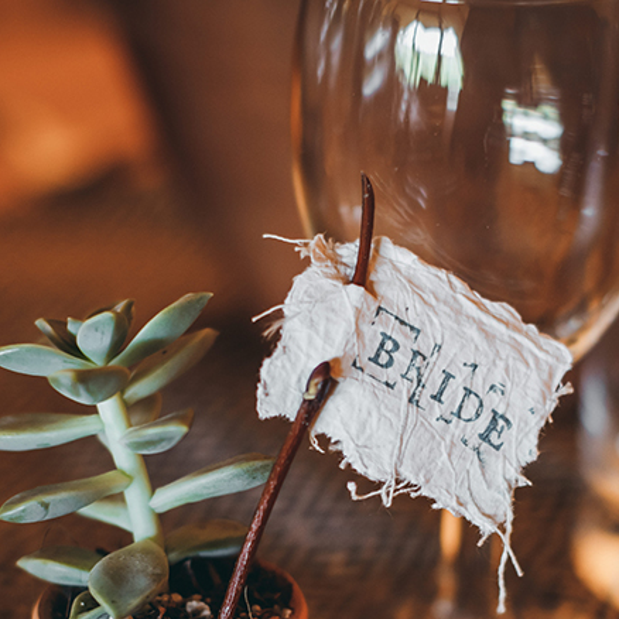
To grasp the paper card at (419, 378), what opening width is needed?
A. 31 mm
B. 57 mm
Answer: B
